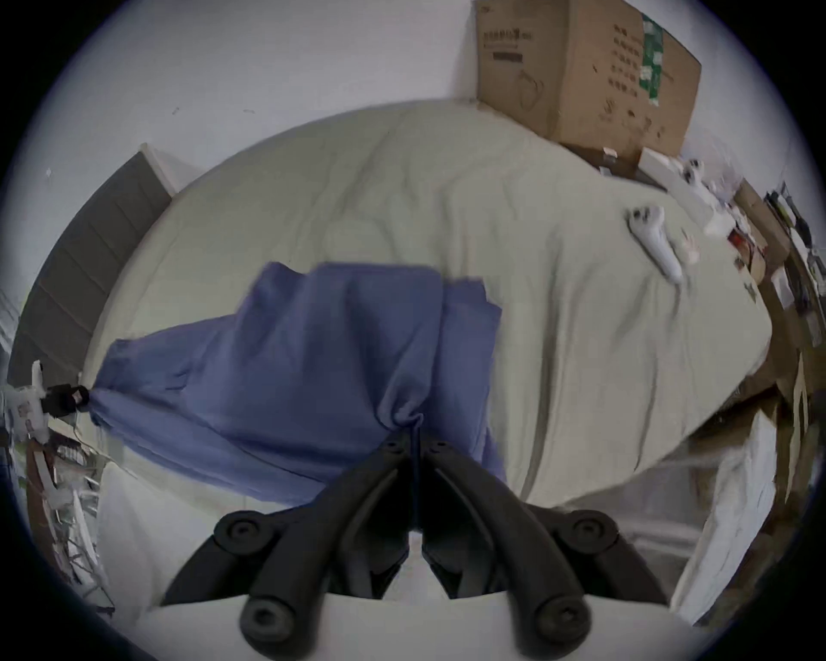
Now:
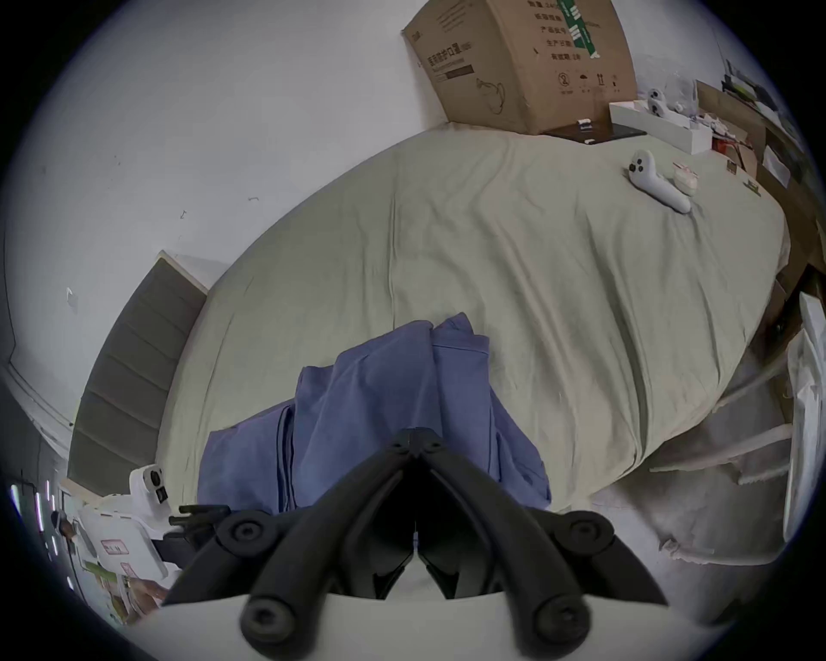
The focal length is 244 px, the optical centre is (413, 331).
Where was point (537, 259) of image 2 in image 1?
[484, 265]
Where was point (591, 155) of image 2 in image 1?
[600, 185]
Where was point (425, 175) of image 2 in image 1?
[419, 139]
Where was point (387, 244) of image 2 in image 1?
[343, 197]
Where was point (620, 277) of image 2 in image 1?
[567, 320]
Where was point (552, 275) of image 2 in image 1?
[492, 289]
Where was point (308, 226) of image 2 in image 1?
[287, 154]
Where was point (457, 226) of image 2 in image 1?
[420, 200]
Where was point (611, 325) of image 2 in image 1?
[533, 370]
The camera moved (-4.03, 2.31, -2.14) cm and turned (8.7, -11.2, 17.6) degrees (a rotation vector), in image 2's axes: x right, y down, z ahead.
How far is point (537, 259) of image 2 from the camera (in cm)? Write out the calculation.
Match in image 1: (484, 265)
Lens distortion: too large to triangulate
Depth by eye ≈ 22.9 cm
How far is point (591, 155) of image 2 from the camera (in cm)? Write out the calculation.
Match in image 1: (600, 185)
Lens distortion: too large to triangulate
Depth by eye ≈ 29.6 cm
